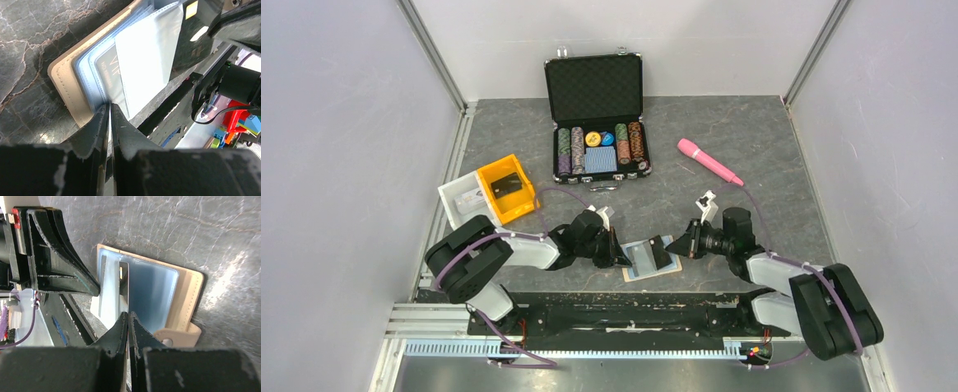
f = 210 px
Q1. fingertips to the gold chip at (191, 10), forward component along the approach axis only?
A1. About 1.6in, forward only.

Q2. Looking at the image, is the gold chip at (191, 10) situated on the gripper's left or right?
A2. Easy: right.

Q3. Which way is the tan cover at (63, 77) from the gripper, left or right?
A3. It's left for the tan cover at (63, 77).

